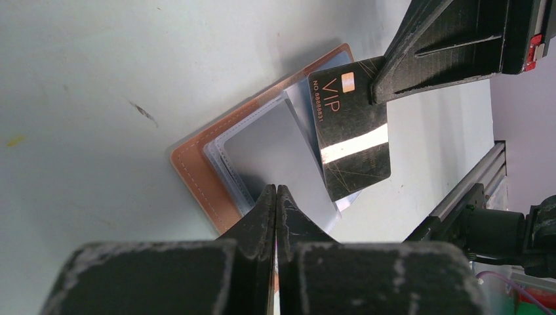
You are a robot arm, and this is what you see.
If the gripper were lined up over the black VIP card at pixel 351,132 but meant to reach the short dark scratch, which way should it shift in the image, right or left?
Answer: Left
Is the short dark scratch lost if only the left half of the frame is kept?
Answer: No
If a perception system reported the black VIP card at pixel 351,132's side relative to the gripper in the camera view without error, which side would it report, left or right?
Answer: Right
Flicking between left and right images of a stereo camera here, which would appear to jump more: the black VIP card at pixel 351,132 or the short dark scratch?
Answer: The short dark scratch
